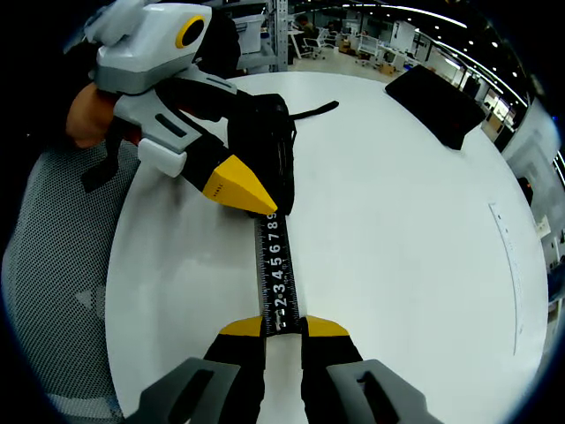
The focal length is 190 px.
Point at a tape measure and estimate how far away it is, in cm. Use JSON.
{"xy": [281, 317], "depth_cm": 10.2}
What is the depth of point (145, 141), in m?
0.087
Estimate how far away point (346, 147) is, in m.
0.205
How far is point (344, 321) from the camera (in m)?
0.125
